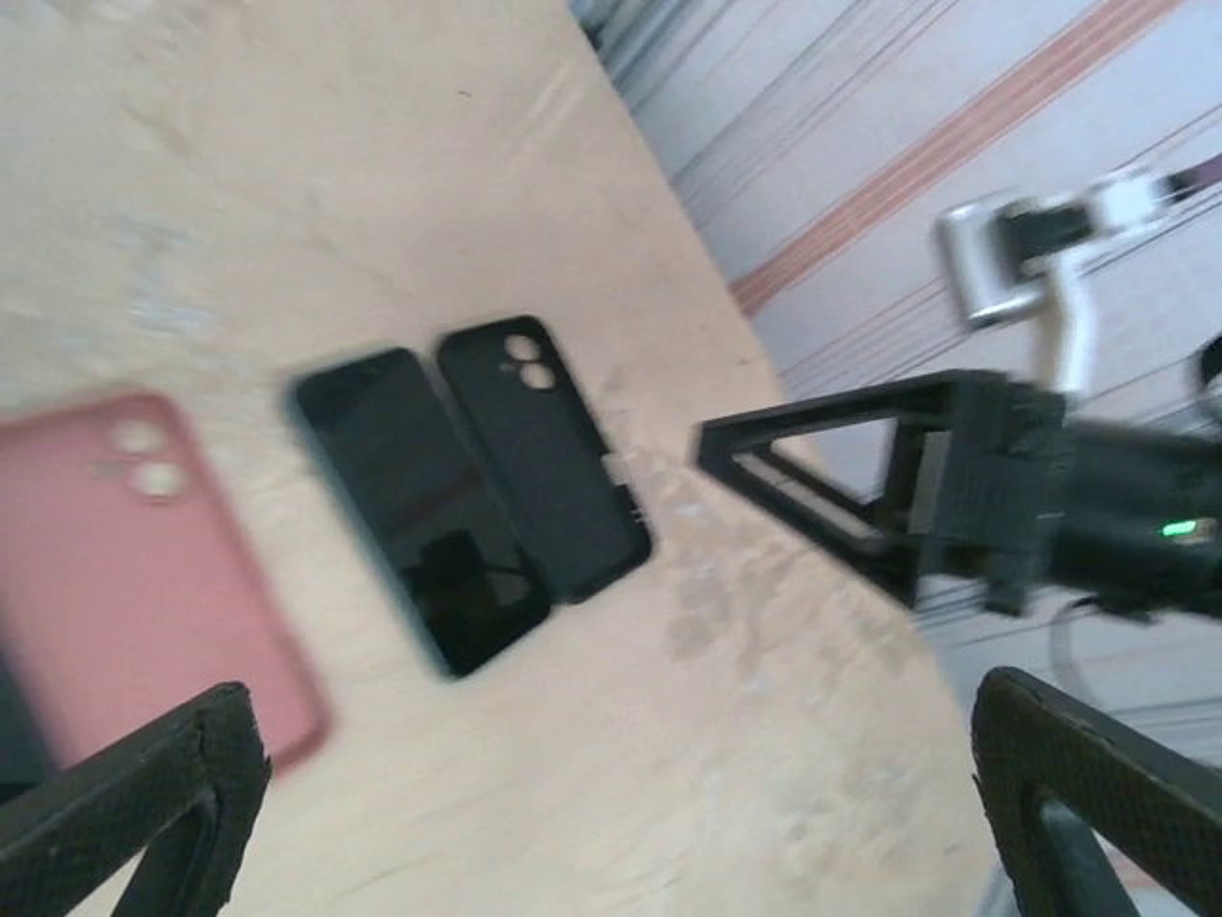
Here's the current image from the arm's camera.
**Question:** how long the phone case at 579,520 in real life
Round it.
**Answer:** 15 cm

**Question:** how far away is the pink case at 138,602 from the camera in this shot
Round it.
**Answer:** 26 cm

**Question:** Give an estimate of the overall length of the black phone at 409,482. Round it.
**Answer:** 14 cm

